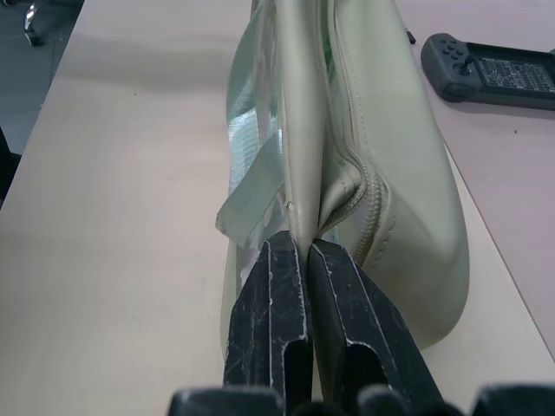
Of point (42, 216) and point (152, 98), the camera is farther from point (152, 98).
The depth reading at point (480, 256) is 28 cm.
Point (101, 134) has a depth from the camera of 29 cm.
